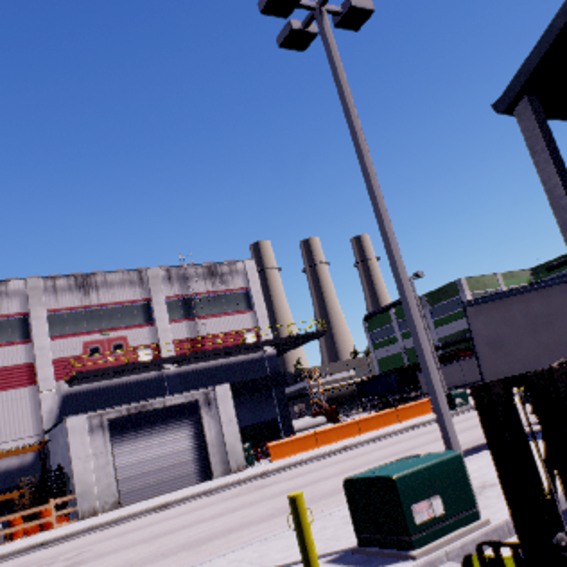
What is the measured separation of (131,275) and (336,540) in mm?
34463

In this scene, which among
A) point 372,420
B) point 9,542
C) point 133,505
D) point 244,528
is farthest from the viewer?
point 372,420

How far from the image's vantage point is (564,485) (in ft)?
10.1

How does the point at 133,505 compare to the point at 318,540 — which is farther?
the point at 133,505

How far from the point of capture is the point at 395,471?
27.2ft

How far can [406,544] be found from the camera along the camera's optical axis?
797cm

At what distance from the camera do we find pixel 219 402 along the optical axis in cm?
3356

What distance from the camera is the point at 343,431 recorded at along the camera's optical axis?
121 feet

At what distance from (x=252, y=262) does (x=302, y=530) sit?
130ft

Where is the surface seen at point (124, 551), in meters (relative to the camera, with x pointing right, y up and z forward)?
(-4.51, -7.64, 17.23)

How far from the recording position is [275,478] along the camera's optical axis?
27.0 m

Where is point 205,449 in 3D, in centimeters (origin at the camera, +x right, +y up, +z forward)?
(-427, -914, 3282)

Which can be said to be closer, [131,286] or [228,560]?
[228,560]

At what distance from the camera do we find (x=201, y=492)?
27.2 meters

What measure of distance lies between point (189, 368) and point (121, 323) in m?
5.75

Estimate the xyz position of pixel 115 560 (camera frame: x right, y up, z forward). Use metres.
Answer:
(-4.45, -7.36, 16.09)

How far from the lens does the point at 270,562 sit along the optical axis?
32.4 feet

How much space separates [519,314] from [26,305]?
104 feet

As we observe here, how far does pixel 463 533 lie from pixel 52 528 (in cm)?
2555

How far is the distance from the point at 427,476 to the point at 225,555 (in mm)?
5084

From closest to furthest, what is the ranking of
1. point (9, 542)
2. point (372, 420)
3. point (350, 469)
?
point (350, 469)
point (9, 542)
point (372, 420)

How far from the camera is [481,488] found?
11.1 m

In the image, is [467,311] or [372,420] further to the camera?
[372,420]
